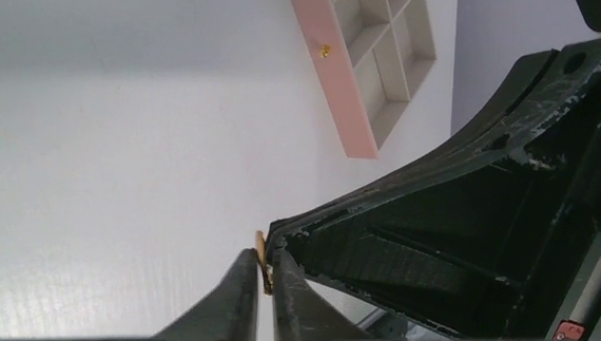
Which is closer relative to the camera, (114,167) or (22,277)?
(22,277)

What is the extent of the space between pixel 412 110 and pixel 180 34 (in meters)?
0.34

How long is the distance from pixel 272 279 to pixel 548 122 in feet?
0.30

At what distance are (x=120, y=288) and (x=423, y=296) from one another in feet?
0.56

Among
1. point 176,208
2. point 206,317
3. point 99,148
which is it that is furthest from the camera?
point 176,208

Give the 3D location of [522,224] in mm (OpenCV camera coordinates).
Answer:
(70, 17, 147)

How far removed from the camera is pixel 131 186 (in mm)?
243

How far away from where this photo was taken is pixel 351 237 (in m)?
0.15

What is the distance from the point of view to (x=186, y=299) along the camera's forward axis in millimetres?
280

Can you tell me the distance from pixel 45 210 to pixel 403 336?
419 millimetres

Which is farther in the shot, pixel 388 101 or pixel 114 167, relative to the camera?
pixel 388 101

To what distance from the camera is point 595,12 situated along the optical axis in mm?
177

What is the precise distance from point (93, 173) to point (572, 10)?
60.4cm

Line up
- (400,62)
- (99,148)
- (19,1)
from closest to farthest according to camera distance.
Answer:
(19,1), (99,148), (400,62)

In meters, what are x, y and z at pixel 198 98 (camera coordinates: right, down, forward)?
(-0.063, -0.044, 0.278)

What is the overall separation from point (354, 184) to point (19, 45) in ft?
1.02

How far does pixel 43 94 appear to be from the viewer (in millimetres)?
203

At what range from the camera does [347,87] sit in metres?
0.37

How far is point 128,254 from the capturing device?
0.24 metres

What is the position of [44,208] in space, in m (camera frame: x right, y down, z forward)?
(-0.122, 0.018, 0.206)

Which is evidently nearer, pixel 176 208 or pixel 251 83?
pixel 176 208

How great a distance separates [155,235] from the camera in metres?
0.26

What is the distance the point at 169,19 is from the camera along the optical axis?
0.26 m
